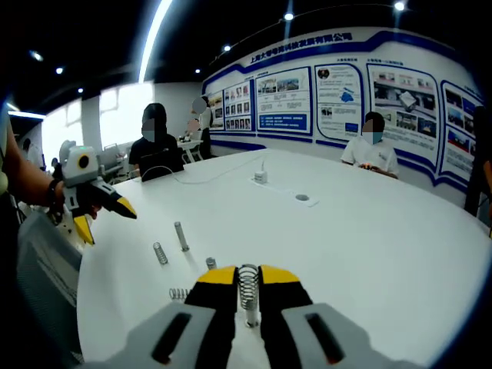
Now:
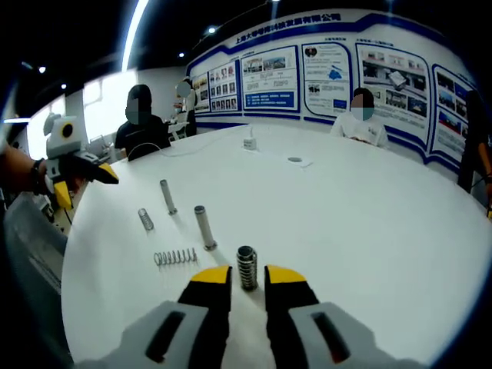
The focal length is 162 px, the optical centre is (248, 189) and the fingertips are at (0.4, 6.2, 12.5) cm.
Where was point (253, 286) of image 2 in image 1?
[255, 323]
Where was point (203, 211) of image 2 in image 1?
[214, 263]
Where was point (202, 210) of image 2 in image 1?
[213, 262]
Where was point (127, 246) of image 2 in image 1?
[142, 276]
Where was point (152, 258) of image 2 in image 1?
[167, 293]
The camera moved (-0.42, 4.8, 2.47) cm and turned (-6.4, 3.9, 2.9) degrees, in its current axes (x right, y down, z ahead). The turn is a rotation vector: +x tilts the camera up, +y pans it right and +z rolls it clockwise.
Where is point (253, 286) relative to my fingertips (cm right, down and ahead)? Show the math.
Match in image 1: (255, 323)
Lens distortion: too large to triangulate
Depth by eye ≈ 13.2 cm
Right of the camera ≈ 0.4 cm
Down from the camera ≈ 9.0 cm
From the fingertips = (right, down, depth) - fingertips = (0.4, 9.0, 13.2) - (0.4, 6.2, 12.5) = (0.0, 2.8, 0.7) cm
Would closing now pinch that exact spot? no
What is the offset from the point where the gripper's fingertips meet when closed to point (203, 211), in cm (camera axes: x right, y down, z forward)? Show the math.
Match in image 1: (214, 263)
Lens distortion: too large to triangulate
Depth by eye ≈ 15.7 cm
Right of the camera = (x - centre x) * depth / focal length = (203 - 248) * 15.7 / 162 = -4.4 cm
Down from the camera = (y - centre y) * depth / focal length = (211 - 189) * 15.7 / 162 = 2.1 cm
From the fingertips = (right, down, depth) - fingertips = (-4.4, 2.1, 15.7) - (0.4, 6.2, 12.5) = (-4.8, -4.1, 3.2) cm
Would closing now pinch that exact spot? no
